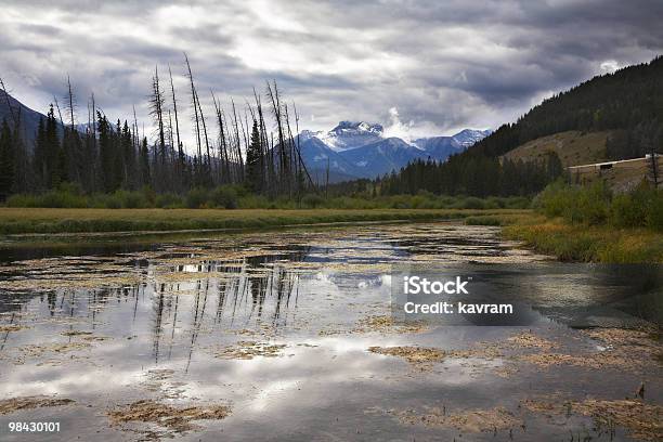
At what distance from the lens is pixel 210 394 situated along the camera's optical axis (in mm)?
8672

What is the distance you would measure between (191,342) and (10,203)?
5457cm

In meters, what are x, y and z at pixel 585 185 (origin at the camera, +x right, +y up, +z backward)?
(19.75, 2.74, -46.88)

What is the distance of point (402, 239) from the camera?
3872 centimetres

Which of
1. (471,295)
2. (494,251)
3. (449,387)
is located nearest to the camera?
(449,387)

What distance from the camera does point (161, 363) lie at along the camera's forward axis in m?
10.2

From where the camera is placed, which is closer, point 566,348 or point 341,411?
point 341,411

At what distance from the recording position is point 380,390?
29.3ft

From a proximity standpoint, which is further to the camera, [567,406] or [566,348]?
[566,348]

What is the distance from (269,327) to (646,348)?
24.6ft

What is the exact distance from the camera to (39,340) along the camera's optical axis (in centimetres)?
1184

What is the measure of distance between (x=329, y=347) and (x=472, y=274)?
431 inches

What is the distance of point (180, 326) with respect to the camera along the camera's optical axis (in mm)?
13148

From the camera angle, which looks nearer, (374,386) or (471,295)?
(374,386)

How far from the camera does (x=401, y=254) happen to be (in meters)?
29.1

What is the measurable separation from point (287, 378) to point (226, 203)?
58.5 m

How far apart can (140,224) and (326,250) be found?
754 inches

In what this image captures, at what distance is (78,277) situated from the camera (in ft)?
66.1

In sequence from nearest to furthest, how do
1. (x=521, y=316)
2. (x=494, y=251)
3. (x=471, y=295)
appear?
1. (x=521, y=316)
2. (x=471, y=295)
3. (x=494, y=251)

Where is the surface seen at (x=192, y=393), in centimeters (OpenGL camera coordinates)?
(-201, -249, -870)

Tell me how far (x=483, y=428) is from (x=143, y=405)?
448cm

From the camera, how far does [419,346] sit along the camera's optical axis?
1162cm

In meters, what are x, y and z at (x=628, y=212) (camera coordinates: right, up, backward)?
(13.61, 0.37, -27.59)
